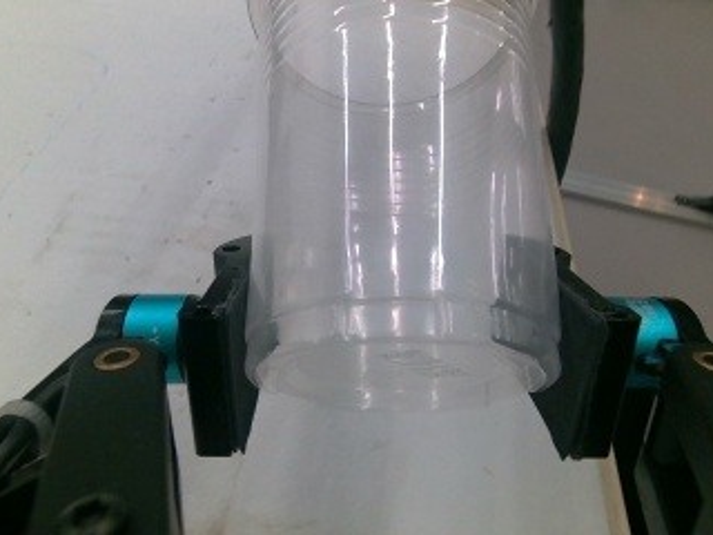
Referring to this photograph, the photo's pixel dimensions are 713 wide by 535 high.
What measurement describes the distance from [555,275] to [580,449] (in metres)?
0.030

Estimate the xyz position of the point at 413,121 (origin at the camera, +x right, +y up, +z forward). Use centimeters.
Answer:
(1.0, 2.5, 8.2)

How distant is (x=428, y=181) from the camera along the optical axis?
8.0 centimetres

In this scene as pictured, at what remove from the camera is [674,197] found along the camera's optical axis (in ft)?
4.008

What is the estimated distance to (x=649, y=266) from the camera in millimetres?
1057

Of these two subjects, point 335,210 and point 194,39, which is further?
point 194,39

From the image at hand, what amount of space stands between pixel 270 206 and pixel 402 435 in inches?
5.50

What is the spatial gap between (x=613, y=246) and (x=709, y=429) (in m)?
1.167

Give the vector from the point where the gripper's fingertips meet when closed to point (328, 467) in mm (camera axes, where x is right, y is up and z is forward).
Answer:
(-17, -69, 72)

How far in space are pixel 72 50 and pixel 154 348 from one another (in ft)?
1.203

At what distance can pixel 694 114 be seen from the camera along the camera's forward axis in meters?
1.500

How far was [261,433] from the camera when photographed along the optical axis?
0.623 ft

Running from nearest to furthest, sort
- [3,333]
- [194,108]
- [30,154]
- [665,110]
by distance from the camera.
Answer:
[3,333], [30,154], [194,108], [665,110]

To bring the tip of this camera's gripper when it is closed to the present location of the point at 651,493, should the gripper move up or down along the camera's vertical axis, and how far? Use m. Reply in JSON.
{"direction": "down", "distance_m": 0.026}

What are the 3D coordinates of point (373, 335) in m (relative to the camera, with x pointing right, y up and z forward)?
(0.002, -0.010, 0.071)

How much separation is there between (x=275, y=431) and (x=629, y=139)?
4.900 feet

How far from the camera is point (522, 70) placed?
0.091m

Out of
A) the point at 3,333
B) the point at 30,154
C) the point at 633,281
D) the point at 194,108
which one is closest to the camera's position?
the point at 3,333

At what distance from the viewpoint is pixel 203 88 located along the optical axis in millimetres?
331

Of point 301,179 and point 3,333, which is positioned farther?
point 3,333

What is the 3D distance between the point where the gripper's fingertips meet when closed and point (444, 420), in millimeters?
109

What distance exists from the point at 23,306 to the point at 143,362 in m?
0.187

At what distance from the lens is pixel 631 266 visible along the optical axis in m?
1.056

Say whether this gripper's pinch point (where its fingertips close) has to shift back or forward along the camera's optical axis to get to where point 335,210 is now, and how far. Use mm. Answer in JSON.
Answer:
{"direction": "back", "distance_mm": 34}

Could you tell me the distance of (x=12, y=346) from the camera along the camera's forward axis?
199 millimetres

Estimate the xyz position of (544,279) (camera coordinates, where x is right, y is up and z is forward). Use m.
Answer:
(0.032, -0.002, 0.082)

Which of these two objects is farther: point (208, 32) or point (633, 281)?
point (633, 281)
